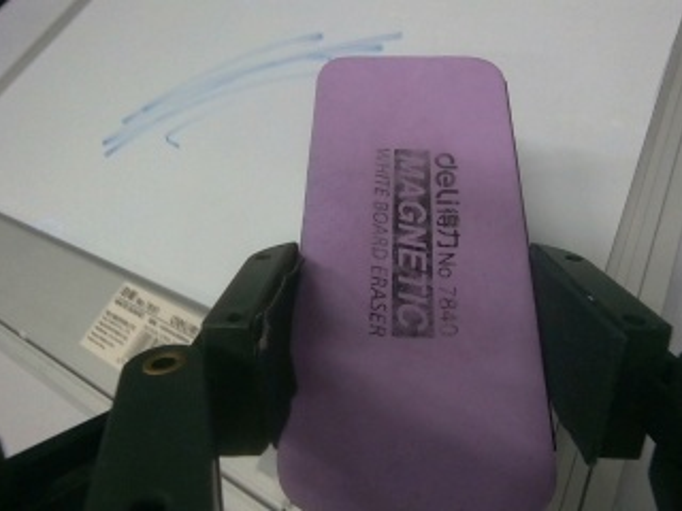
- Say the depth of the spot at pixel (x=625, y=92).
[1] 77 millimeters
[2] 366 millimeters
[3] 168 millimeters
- [3]
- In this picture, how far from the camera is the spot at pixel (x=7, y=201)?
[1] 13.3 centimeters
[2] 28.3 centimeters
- [2]
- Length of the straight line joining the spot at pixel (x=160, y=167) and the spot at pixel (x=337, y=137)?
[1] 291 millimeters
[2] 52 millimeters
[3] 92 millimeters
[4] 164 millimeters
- [4]
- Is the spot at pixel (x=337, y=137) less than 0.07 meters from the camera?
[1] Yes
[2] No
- [2]
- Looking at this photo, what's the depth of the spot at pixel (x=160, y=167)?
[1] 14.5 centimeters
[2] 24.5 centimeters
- [2]
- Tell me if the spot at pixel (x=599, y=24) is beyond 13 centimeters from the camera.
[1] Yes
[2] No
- [1]
